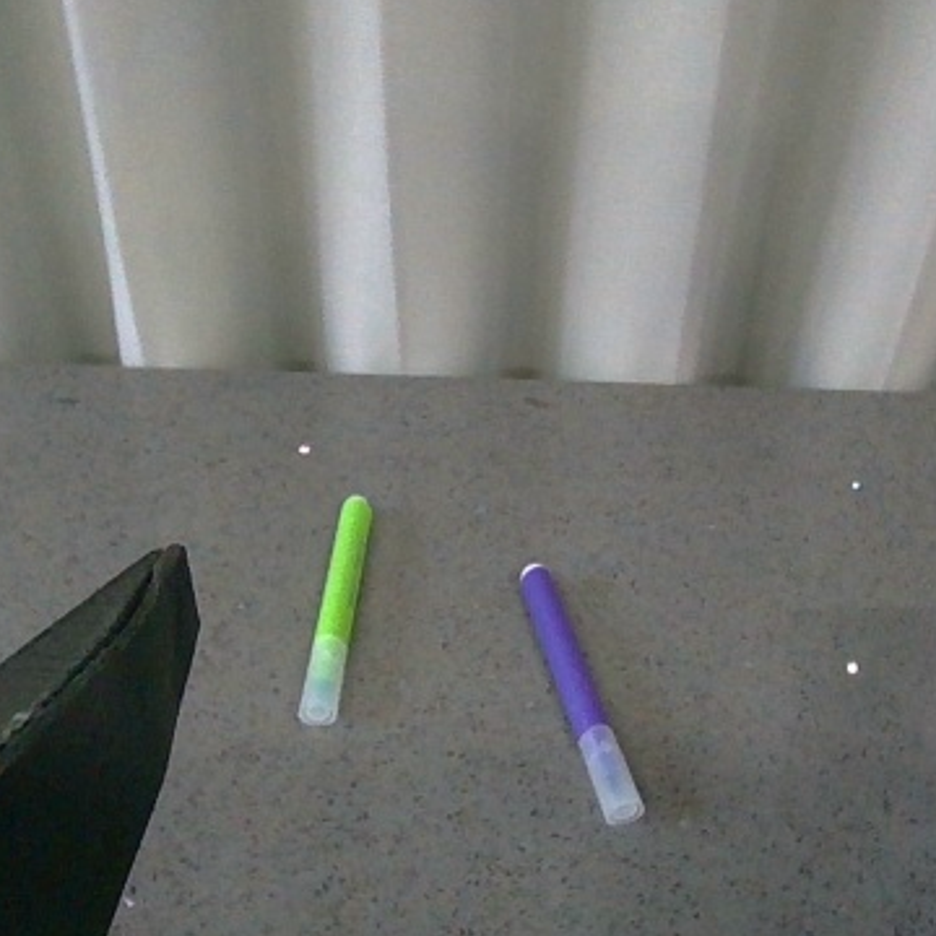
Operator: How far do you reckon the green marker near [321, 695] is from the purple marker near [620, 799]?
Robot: 129 mm
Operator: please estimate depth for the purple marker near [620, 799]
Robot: 396 mm
